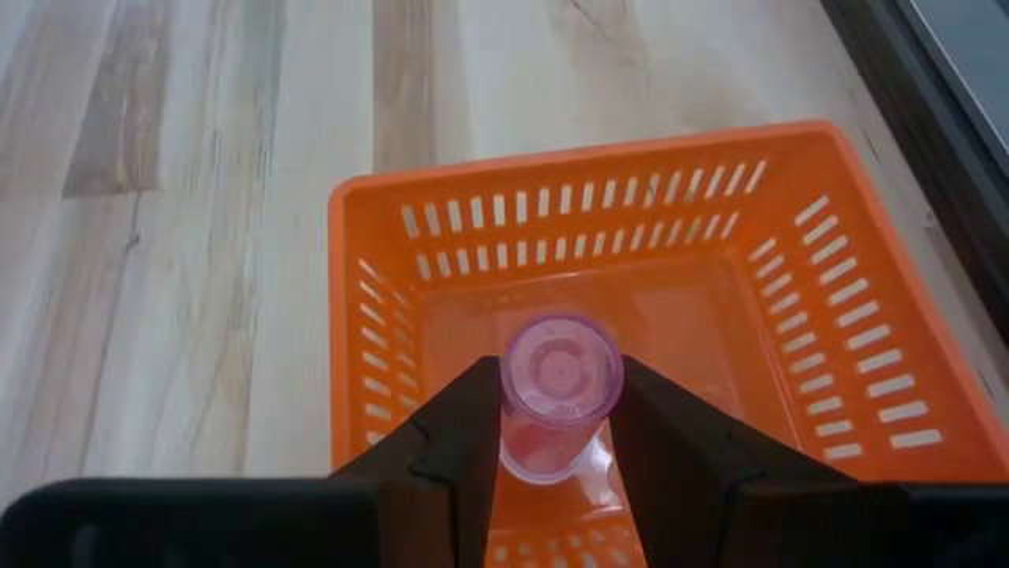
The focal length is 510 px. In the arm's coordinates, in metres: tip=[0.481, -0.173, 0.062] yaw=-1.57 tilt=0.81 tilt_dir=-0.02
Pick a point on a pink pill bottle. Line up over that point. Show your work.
Pink pill bottle: at (555, 392)
Where the gripper would land: (555, 373)
Error right in the picture ≈ -0.001 m
Error up in the picture ≈ -0.008 m
Picture right, in the arm's axes = (cos(yaw), sin(yaw)) = (cos(-1.57), sin(-1.57)) = (0.001, -1.000)
Picture up, in the arm's axes = (-sin(yaw), cos(yaw)) = (1.000, 0.001)
Move = error right · picture right + error up · picture up = -0.001 · (0.001, -1.000) + (-0.008) · (1.000, 0.001) = (-0.008, 0.001) m
Goal = tip + move = (0.481, -0.173) + (-0.008, 0.001) = (0.473, -0.172) m
Length of the move = √((-0.008)² + 0.001²) = 0.008 m
Lined up before the move (within 0.02 m)? 0.008 < 0.02, so yes
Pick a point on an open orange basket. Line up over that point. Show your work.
Open orange basket: at (820, 270)
Where the gripper would land: (555, 373)
Error right in the picture ≈ 0.089 m
Error up in the picture ≈ 0.043 m
Picture right, in the arm's axes = (cos(yaw), sin(yaw)) = (cos(-1.57), sin(-1.57)) = (0.001, -1.000)
Picture up, in the arm's axes = (-sin(yaw), cos(yaw)) = (1.000, 0.001)
Move = error right · picture right + error up · picture up = 0.089 · (0.001, -1.000) + 0.043 · (1.000, 0.001) = (0.043, -0.089) m
Goal = tip + move = (0.481, -0.173) + (0.043, -0.089) = (0.524, -0.262) m
Length of the move = √(0.043² + (-0.089)²) = 0.099 m
Lined up before the move (within 0.02 m)? 0.099 ≥ 0.02, so no
